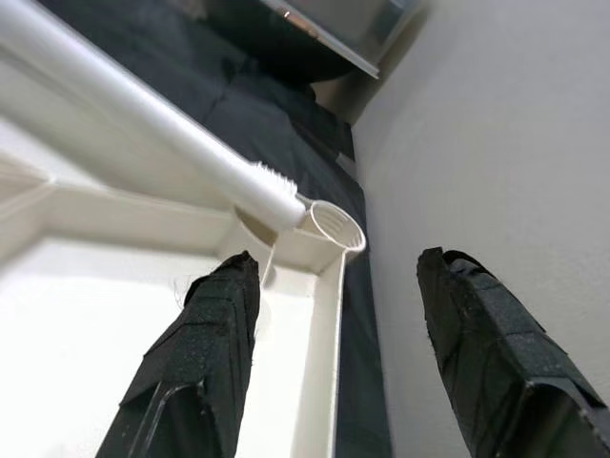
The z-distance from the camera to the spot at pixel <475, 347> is 7.2 cm.
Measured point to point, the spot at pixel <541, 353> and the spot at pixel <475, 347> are 1.2 cm apart.
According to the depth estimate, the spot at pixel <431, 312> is 9.3 cm from the camera.
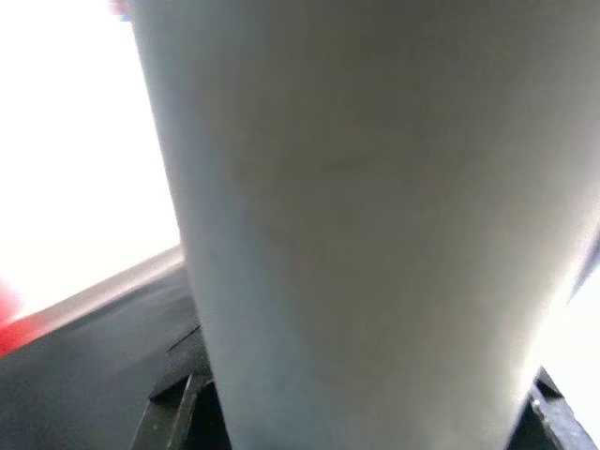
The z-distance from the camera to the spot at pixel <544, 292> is 5.1 cm.
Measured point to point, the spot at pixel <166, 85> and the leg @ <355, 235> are 2.8 cm apart.
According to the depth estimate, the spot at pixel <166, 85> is 4.3 cm from the camera.
